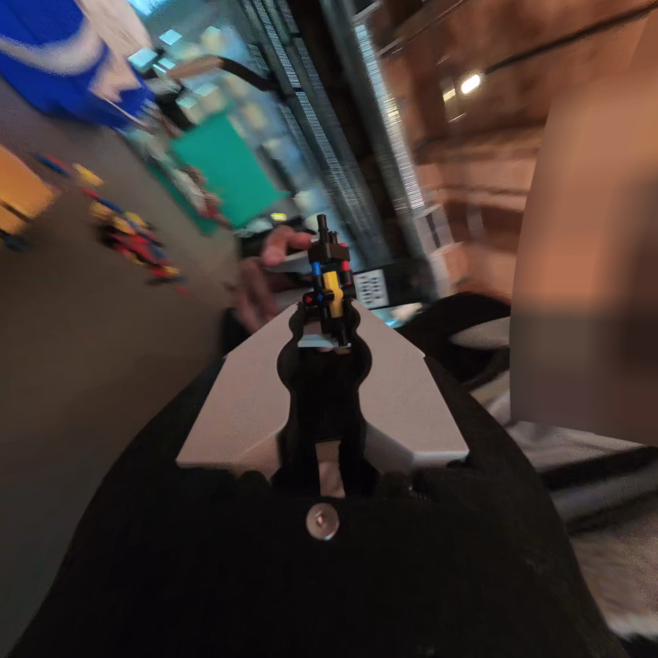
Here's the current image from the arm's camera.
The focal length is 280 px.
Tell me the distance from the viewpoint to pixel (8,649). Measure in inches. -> It's roughly 3.1 in from the lens.
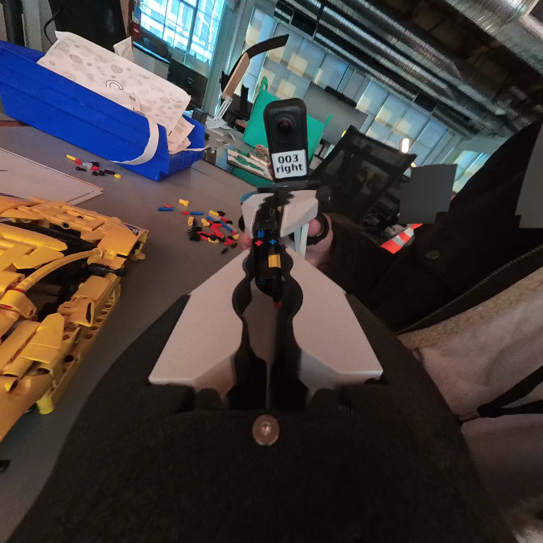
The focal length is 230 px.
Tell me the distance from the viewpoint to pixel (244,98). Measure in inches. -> It's roughly 140.0 in from the lens.
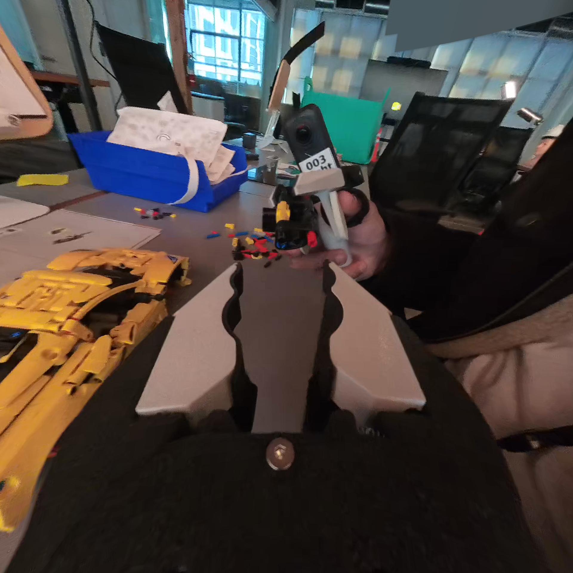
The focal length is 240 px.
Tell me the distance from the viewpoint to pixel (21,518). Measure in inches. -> It's roughly 4.6 in from the lens.
